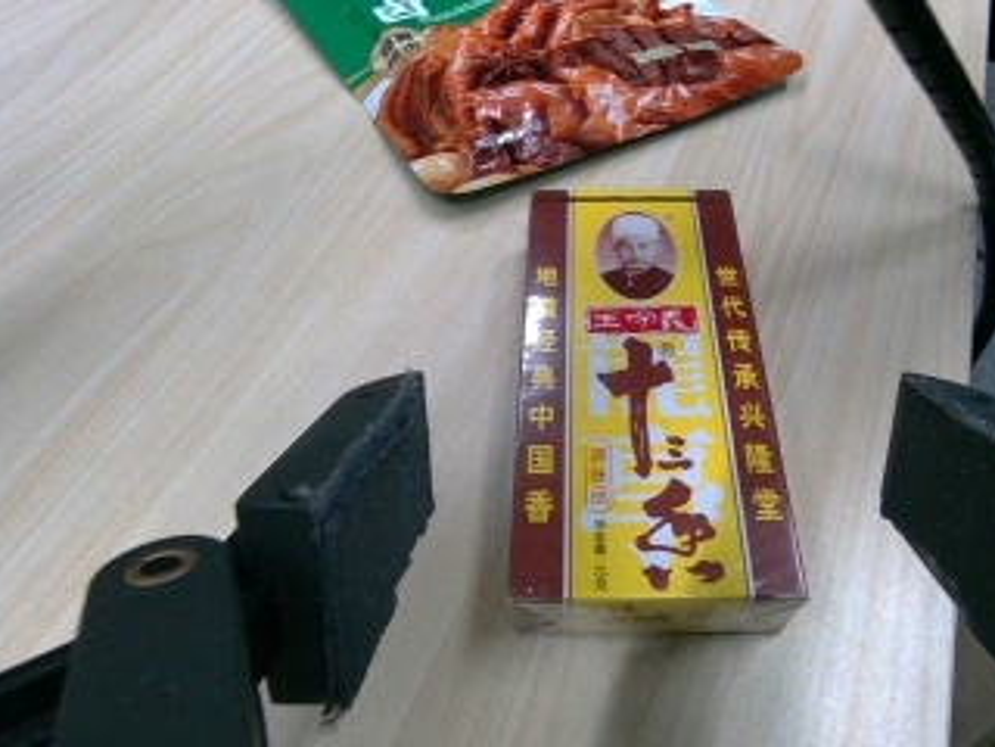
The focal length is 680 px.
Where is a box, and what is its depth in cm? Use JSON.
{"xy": [651, 508], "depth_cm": 13.9}
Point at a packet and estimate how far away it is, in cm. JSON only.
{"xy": [505, 85], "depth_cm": 24.6}
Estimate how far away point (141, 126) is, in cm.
24.8
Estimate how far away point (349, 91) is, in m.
0.262
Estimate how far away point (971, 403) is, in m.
0.087
